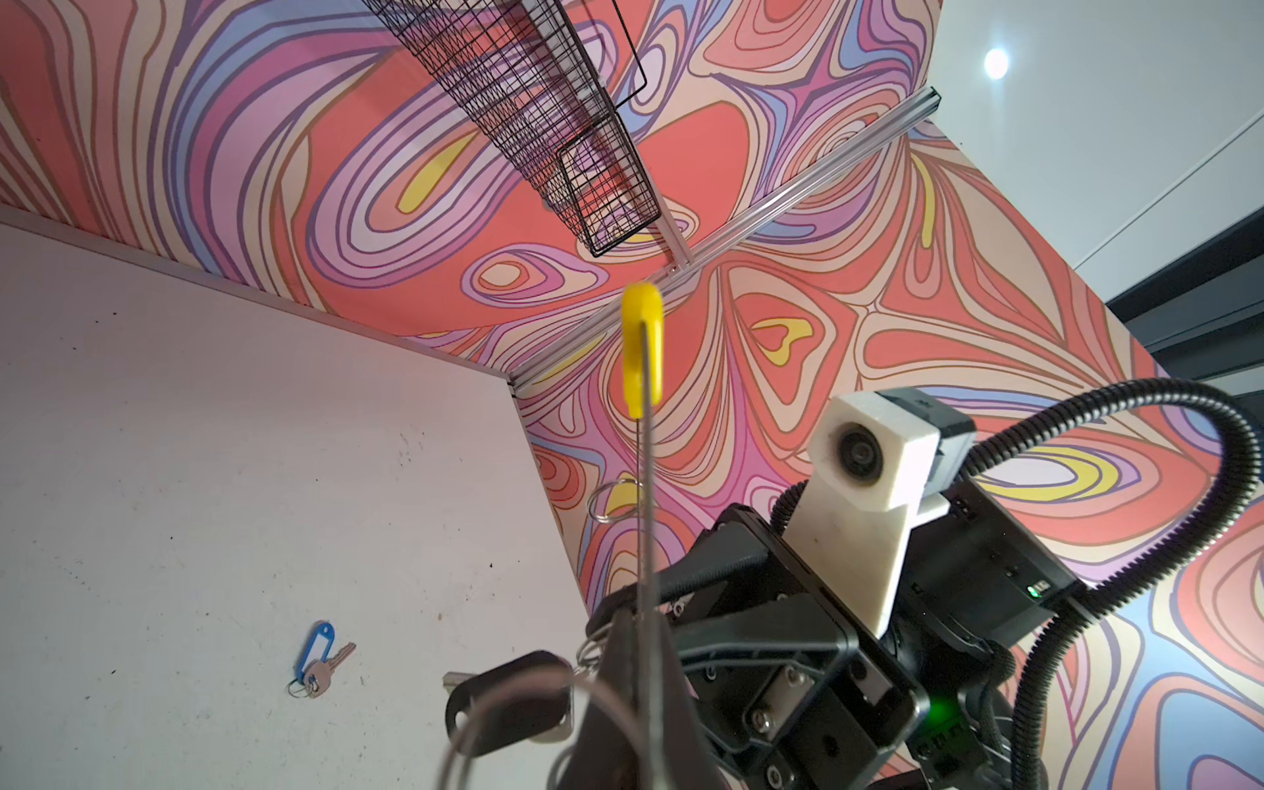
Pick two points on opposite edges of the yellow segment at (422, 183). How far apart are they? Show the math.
Real size ≈ 11.2 cm
Opposite edges: (401, 211), (456, 140)
Apparent size = √((456 - 401)² + (211 - 140)²) = 90 px
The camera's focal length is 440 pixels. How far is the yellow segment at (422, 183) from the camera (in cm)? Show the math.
Distance from the camera = focal length × real size / apparent size = 440 × 11.2 / 90 = 54.8 cm
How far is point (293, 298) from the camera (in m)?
0.59
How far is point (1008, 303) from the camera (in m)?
0.69
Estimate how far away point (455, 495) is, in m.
0.65
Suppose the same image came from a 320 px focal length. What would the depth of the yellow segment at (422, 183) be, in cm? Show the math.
Distance from the camera = focal length × real size / apparent size = 320 × 11.2 / 90 = 39.8 cm
